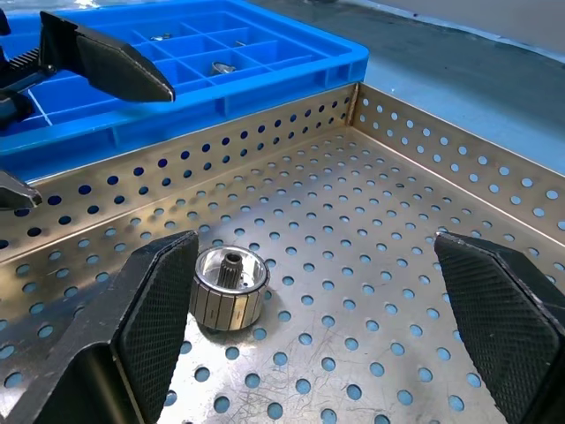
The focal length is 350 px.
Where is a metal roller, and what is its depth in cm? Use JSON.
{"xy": [232, 276], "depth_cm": 14.5}
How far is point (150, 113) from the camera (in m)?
0.19
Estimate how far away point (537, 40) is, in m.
0.48
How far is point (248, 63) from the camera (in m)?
0.31
